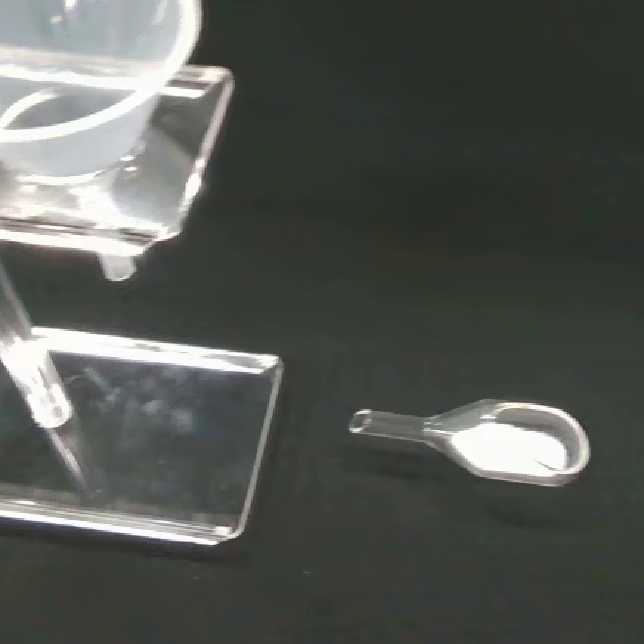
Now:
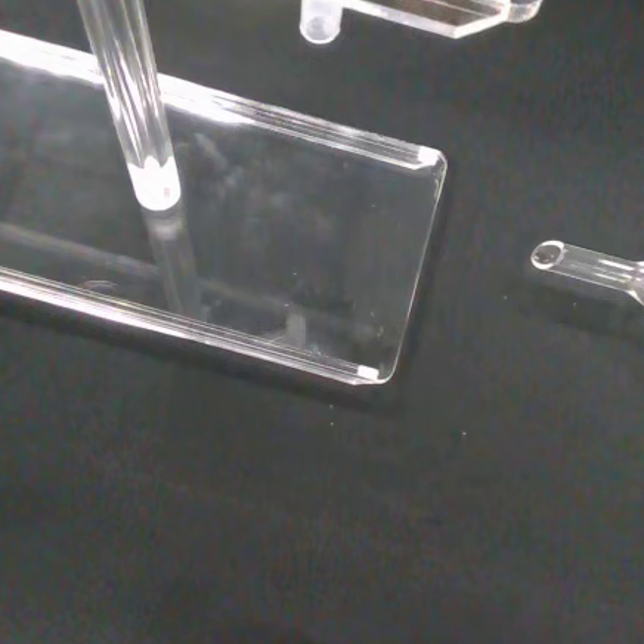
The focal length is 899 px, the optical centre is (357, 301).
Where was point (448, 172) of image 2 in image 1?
[284, 371]
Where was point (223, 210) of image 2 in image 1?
[106, 421]
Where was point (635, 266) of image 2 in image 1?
[428, 421]
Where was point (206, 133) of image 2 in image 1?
[91, 366]
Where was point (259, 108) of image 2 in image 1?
[130, 343]
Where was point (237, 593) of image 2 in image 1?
out of view
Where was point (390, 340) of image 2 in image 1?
[240, 504]
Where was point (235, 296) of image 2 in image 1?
[115, 486]
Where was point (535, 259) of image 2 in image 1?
[351, 426]
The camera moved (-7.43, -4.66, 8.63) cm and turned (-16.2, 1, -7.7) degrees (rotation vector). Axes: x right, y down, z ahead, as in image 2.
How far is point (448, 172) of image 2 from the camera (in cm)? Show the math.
Same point in image 1: (284, 371)
Lens distortion: small
Corrected for the turn = (284, 371) rotated by (16.2, -1, 7.7) degrees = (275, 103)
Shift in x = 275 − 448 = -173 px
Pixels from centre = 275 − 357 = -82 px
Depth = (focal length × move right − pixels from centre × move ahead) ÷ shift = (899 × (-7.43) − (-82) × 8.63) ÷ (-173) = (-6679.57 − (-707.66)) ÷ (-173) = -5971.91 ÷ (-173) = 34.5 cm
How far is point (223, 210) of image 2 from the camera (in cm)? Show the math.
Same point in image 1: (106, 421)
Lens distortion: small
Corrected for the turn = (106, 421) rotated by (16.2, -1, 7.7) degrees = (90, 129)
Shift in x = 90 − 223 = -133 px
Pixels from centre = 90 − 357 = -267 px
Depth = (focal length × move right − pixels from centre × move ahead) ÷ shift = (899 × (-7.43) − (-267) × 8.63) ÷ (-133) = (-6679.57 − (-2304.21)) ÷ (-133) = -4375.36 ÷ (-133) = 32.9 cm
